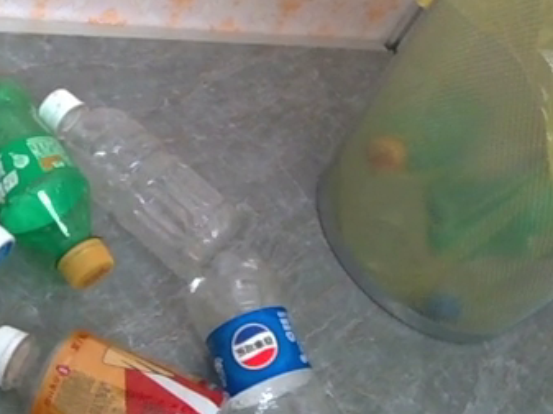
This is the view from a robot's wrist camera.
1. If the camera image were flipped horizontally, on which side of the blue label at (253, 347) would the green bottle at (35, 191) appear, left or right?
Right.
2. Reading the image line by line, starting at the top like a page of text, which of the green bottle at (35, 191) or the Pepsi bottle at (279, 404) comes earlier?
The green bottle.
